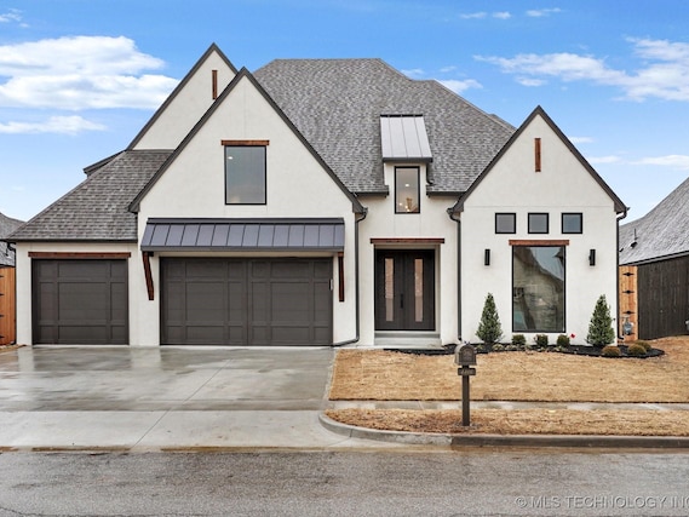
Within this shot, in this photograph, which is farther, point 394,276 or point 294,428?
point 394,276

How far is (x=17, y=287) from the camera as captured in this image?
56.7ft

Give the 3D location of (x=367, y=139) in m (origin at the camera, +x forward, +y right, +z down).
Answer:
(19.50, 0.76, -3.91)

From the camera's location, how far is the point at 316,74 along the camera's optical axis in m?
22.9

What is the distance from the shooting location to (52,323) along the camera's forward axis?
17420mm

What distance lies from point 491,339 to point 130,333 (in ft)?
34.0

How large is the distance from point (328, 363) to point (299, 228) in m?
4.40

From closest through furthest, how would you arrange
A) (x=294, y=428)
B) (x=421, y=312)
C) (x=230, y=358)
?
(x=294, y=428) < (x=230, y=358) < (x=421, y=312)

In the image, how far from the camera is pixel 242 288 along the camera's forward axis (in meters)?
17.3

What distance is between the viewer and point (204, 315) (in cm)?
1735

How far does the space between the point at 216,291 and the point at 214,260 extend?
0.89 m

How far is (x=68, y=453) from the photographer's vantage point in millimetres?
7268

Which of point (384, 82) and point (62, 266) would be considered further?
point (384, 82)

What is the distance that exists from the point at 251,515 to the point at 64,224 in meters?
14.6

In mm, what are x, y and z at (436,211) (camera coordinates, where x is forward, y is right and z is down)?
(17658, 2747, -1410)

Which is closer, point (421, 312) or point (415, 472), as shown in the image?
point (415, 472)

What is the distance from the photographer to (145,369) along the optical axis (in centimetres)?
1320

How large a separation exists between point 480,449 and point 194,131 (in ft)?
41.7

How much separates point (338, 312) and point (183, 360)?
4.59 metres

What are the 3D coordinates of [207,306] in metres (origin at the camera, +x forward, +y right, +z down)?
(17.36, -4.00, 1.42)

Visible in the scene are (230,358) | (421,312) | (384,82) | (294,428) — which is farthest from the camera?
(384,82)

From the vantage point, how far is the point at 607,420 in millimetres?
8317

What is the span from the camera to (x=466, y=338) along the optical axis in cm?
1690
